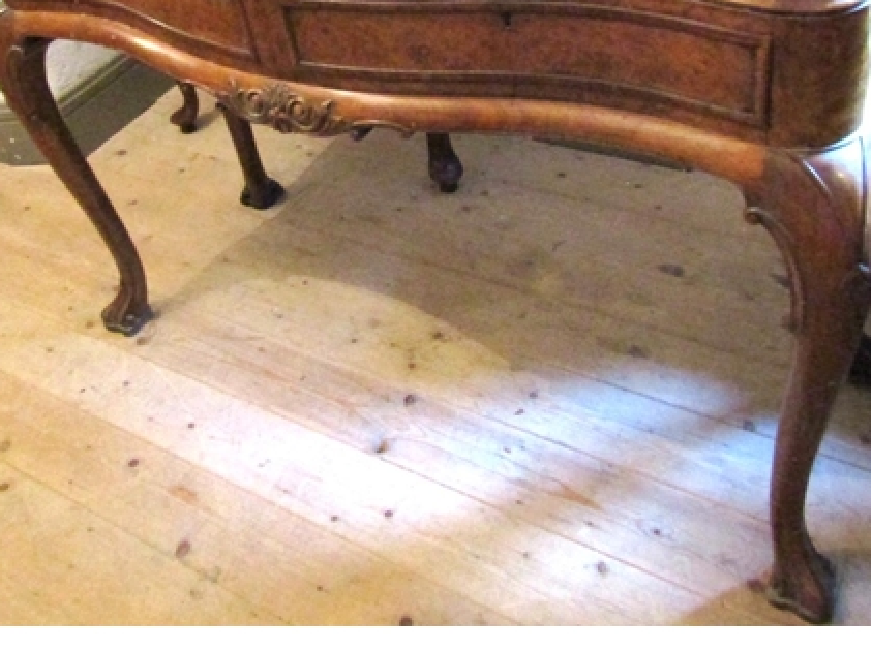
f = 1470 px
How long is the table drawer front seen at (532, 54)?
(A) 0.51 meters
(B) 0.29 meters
(A) 0.51 meters
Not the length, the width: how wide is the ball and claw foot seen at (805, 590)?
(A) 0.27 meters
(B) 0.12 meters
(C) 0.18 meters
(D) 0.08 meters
(D) 0.08 meters
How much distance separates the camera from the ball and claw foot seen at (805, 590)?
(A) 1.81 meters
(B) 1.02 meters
(A) 1.81 meters
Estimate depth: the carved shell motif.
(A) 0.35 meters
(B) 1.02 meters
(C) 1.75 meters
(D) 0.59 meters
(C) 1.75 meters
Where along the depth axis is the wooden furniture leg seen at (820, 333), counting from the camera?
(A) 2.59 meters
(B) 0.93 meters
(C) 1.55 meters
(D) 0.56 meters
(C) 1.55 meters
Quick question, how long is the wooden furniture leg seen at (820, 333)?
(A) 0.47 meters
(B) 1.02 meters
(A) 0.47 meters
